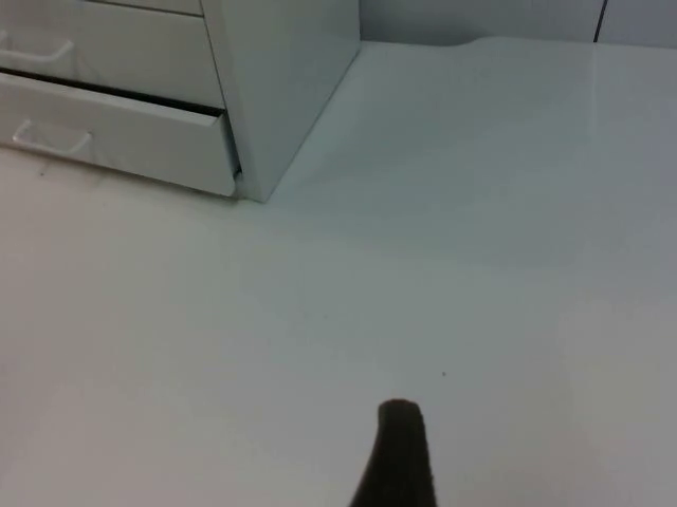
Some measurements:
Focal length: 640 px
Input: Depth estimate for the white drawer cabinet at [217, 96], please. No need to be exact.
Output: 50 centimetres
